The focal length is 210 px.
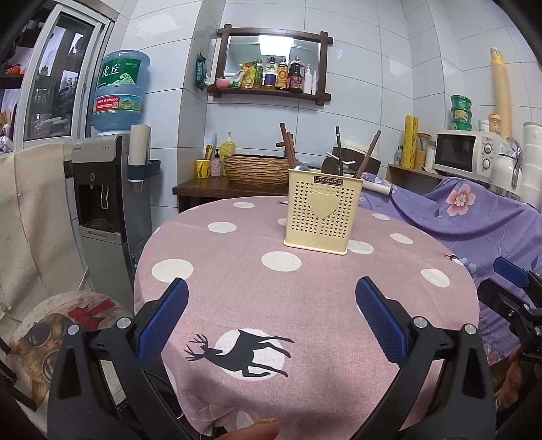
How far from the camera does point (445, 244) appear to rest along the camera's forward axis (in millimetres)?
616

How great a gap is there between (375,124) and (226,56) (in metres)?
1.128

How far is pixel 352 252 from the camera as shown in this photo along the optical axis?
41.7 cm

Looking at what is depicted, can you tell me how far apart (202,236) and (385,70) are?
164.2cm

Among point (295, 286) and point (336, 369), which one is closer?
point (336, 369)

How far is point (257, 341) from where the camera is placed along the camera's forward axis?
0.647 ft

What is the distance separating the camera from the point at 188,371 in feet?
0.508

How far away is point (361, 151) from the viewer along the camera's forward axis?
107.0 centimetres

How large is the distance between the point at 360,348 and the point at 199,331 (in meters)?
0.183

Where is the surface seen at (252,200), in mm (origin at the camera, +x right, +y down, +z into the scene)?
(-68, -67, 753)

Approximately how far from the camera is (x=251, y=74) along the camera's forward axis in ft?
3.439

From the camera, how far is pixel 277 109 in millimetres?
1205

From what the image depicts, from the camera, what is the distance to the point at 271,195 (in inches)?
35.43

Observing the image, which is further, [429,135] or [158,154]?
[429,135]

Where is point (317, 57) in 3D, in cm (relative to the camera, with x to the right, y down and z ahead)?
(32.1, -110.0, 108.3)

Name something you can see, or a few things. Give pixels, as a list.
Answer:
- white microwave (466, 154)
- blue water jug (118, 90)

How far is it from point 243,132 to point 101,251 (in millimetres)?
1081
